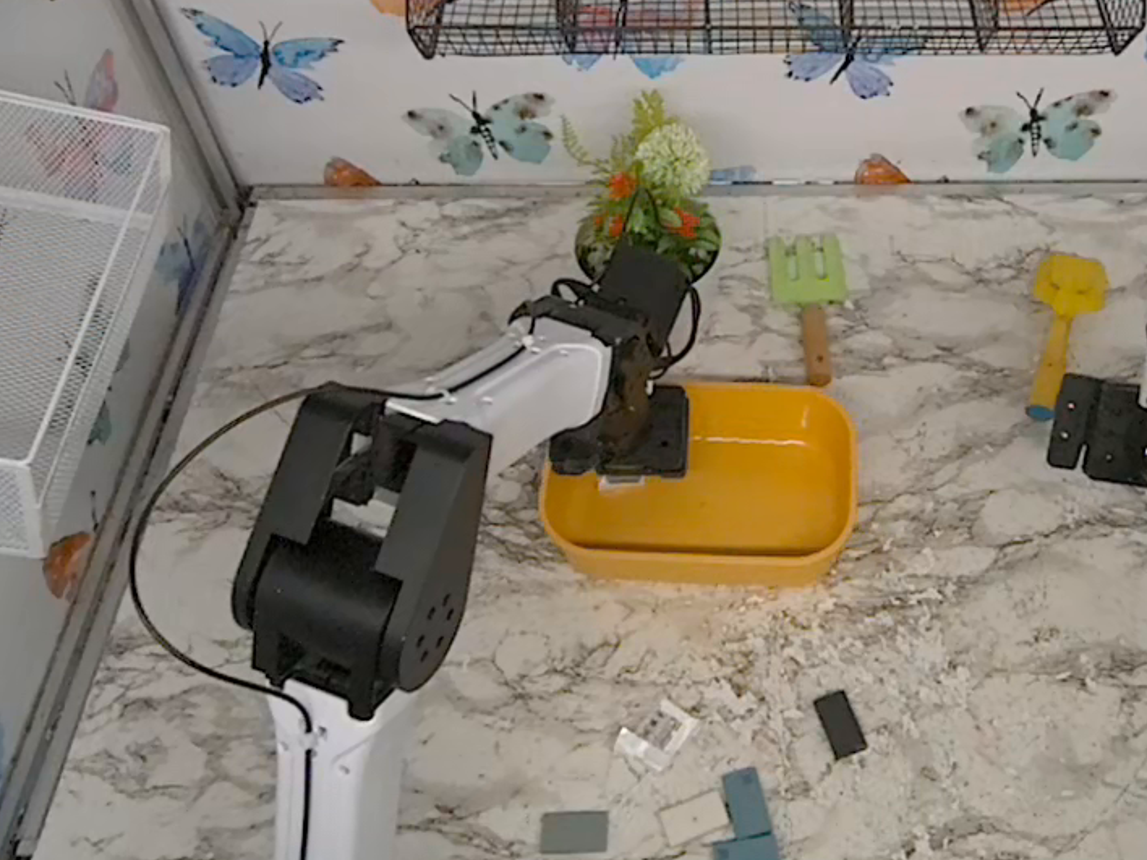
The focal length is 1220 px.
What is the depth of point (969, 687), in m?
0.913
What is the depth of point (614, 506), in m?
1.011
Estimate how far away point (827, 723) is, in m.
0.890
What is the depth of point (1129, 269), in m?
1.177
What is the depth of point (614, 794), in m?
0.860
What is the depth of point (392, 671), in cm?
55.2
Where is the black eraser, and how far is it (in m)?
(833, 708), 0.897 m
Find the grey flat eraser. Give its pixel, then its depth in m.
(559, 831), 0.848 m
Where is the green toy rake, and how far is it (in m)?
(807, 272), 1.171 m
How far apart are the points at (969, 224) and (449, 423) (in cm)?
74.2
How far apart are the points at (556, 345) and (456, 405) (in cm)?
11.7
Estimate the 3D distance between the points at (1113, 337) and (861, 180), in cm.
31.4
